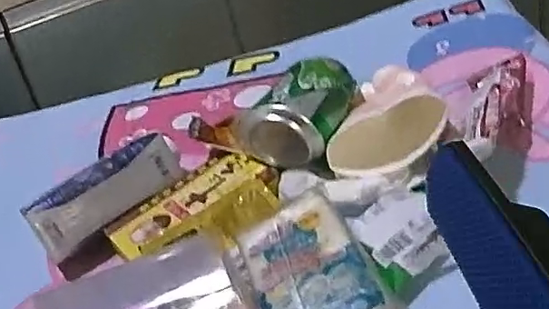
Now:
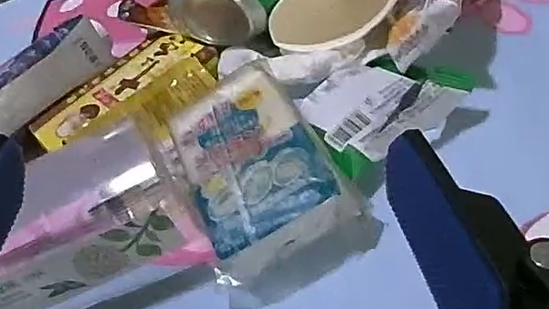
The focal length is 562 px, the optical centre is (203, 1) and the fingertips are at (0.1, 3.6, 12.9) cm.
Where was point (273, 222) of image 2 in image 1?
out of view
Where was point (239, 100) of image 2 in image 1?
[300, 220]
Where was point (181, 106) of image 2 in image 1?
[247, 223]
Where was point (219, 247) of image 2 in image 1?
out of view
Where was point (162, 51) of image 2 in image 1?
[228, 169]
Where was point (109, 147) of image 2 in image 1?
[181, 255]
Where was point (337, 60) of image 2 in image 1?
[385, 185]
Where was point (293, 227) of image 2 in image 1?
out of view
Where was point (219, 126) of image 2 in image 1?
[282, 242]
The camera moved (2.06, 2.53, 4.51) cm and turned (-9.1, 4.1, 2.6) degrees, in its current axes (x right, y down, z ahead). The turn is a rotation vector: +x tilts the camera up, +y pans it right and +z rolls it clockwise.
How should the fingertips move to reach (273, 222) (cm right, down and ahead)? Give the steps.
In image 1: out of view, so can't triangulate
Depth ≈ 22.3 cm
Right of the camera ≈ 3.0 cm
Down from the camera ≈ 9.3 cm
Offset = (right, down, depth) − fingertips = (3.0, 9.3, 22.3) − (0.1, 3.6, 12.9) = (2.9, 5.7, 9.4) cm
Between the fingers? no
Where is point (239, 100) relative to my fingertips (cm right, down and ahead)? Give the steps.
In image 1: (300, 220)
Lens distortion: too large to triangulate
Depth ≈ 28.3 cm
Right of the camera = (x − centre x) × depth / focal length = (239 − 203) × 28.3 / 562 = 1.8 cm
Down from the camera = (y − centre y) × depth / focal length = (100 − 1) × 28.3 / 562 = 5.0 cm
Offset = (right, down, depth) − fingertips = (1.8, 5.0, 28.3) − (0.1, 3.6, 12.9) = (1.7, 1.4, 15.4) cm
Between the fingers? no
